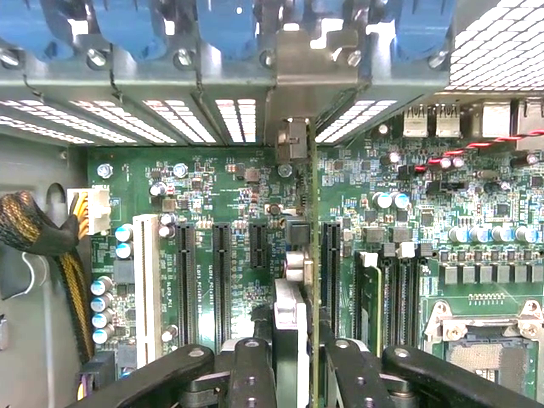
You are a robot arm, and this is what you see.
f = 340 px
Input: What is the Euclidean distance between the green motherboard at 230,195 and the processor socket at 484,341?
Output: Roughly 17.3 centimeters
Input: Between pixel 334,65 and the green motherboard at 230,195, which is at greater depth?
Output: The green motherboard at 230,195
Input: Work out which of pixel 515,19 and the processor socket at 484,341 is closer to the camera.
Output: Pixel 515,19
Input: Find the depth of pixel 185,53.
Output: Roughly 7.8 centimeters
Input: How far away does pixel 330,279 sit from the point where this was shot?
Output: Roughly 18.9 centimeters
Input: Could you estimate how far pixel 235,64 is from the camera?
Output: Roughly 8.0 centimeters
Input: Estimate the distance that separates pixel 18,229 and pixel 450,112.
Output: Roughly 20.3 centimeters
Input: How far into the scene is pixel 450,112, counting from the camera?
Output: Roughly 17.6 centimeters
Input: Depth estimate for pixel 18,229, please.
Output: Roughly 11.9 centimeters
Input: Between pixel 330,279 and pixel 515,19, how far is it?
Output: Roughly 13.9 centimeters
